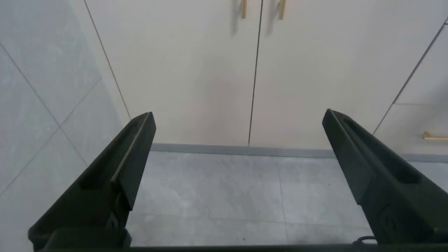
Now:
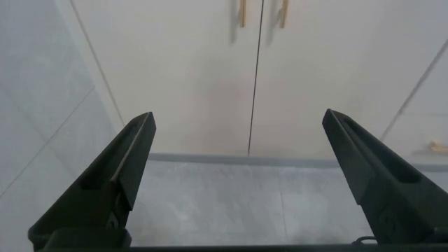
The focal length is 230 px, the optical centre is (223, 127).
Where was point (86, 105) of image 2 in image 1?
[93, 94]
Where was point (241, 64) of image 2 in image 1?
[241, 54]
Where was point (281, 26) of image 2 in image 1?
[280, 18]
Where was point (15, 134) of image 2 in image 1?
[30, 118]
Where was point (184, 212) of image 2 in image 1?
[186, 200]
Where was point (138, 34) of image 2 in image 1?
[143, 26]
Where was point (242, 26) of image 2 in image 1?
[243, 17]
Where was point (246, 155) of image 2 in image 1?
[246, 145]
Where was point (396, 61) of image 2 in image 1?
[390, 52]
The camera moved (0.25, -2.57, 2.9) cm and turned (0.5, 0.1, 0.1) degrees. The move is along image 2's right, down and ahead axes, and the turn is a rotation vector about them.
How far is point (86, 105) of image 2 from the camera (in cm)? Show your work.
Same point in image 1: (93, 94)
Lens distortion: small
Corrected for the turn = (93, 94) rotated by (-0.5, -0.1, -0.1) degrees = (93, 96)
Disparity in y = 96 - 105 = -9 px, too small to triangulate
Depth by eye ~ 61.0 cm
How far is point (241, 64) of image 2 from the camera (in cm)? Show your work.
Same point in image 1: (241, 54)
Lens distortion: small
Corrected for the turn = (241, 54) rotated by (-0.5, -0.1, -0.1) degrees = (240, 56)
Disparity in y = 56 - 64 = -8 px, too small to triangulate
Depth by eye ~ 57.6 cm
